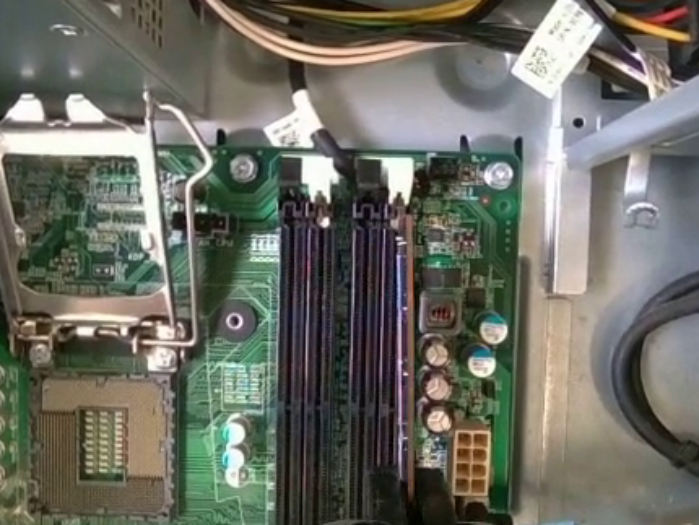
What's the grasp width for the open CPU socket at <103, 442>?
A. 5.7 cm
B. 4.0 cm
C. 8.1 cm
B
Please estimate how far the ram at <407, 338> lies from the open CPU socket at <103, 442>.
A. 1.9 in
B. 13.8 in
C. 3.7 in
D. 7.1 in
C
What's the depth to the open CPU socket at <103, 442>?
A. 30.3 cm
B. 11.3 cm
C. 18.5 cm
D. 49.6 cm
C
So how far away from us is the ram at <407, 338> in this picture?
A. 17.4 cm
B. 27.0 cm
A
